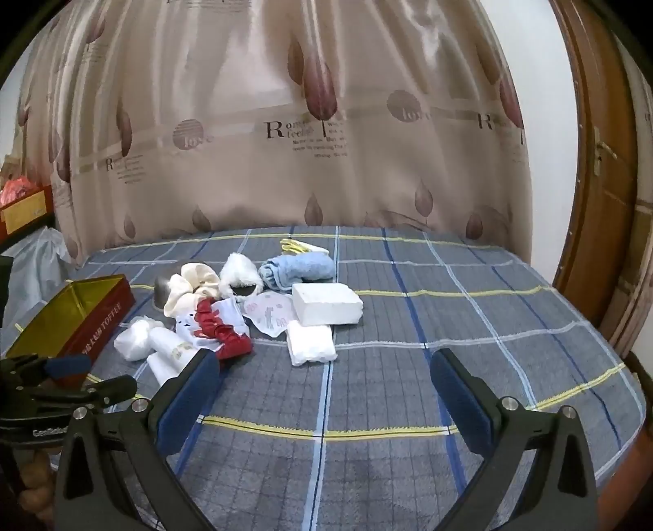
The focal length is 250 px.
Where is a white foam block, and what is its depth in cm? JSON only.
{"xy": [318, 303], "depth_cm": 26.4}
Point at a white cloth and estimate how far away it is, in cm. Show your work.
Location: (309, 343)
Endpoints: (288, 344), (332, 338)
Size in pixels = sqrt((332 - 288)**2 + (344 - 338)**2) = 44 px
Physical size ~ 4.6 cm
Depth = focal length * physical size / size in pixels = 250 * 4.6 / 44 = 26.1 cm
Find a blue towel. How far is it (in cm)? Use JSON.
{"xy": [282, 271], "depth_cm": 34.0}
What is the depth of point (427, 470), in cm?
12.9
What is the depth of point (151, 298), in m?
0.350
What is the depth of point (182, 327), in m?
0.244
